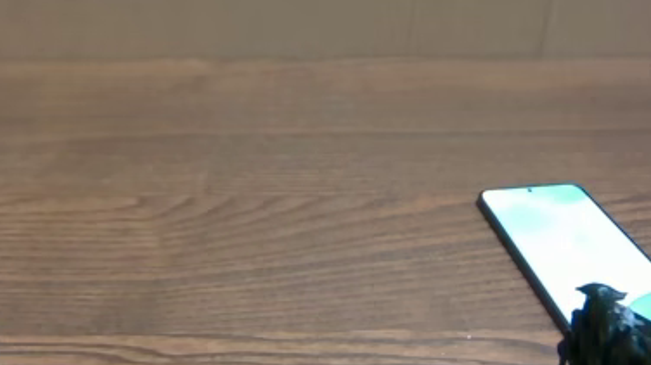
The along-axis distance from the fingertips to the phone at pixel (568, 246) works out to 206 millimeters.
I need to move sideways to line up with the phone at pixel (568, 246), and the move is 186 millimeters to the right.
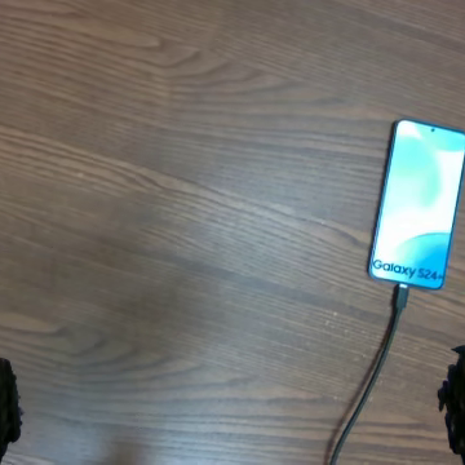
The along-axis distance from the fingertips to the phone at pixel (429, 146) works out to 330 millimeters.
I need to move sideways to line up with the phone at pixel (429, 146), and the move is 203 millimeters to the right.
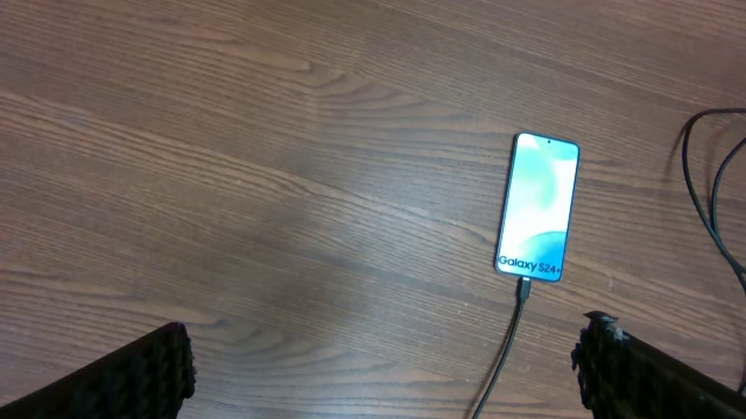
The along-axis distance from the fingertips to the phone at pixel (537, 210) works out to 301 millimeters.
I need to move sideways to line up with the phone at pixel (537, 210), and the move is 179 millimeters to the right.
